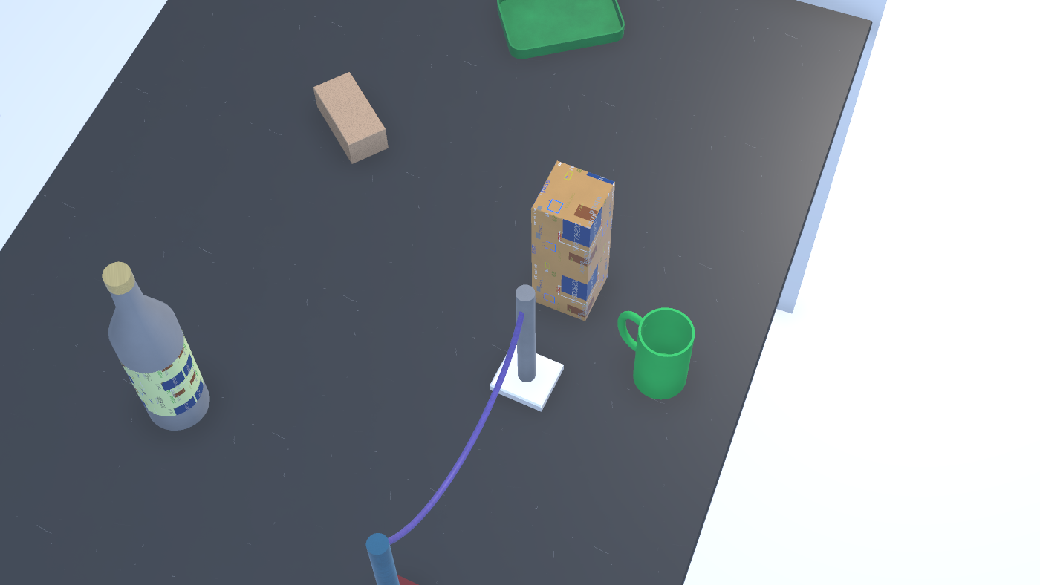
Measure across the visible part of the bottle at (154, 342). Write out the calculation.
Physical size ≈ 7.4 cm
Edges: (120, 360), (181, 329)
Size in the image = √((181 - 120)² + (360 - 329)²) = 68 px
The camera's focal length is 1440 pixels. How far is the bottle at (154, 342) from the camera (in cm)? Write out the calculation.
Distance = focal length × physical size / size in the image = 1440 × 7.4 / 68 = 156.7 cm
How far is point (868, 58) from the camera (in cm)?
212.8
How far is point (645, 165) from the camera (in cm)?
193.7
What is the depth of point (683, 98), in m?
2.00
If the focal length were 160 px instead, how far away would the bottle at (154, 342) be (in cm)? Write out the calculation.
Distance = focal length × physical size / size in the image = 160 × 7.4 / 68 = 17.4 cm
